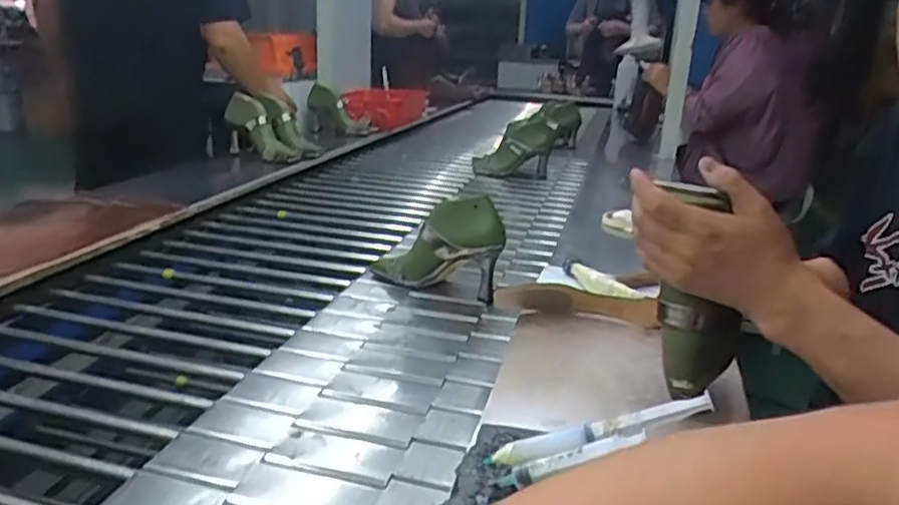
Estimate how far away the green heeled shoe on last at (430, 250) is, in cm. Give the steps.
Edge pixels: (370, 266), (495, 266)
Physical size ≈ 19.9 cm
Size in pixels = 495 - 370 = 125 px
Focal length ≈ 690 px
Distance from the camera = focal length × physical size / size in pixels = 690 × 19.9 / 125 = 109.8 cm
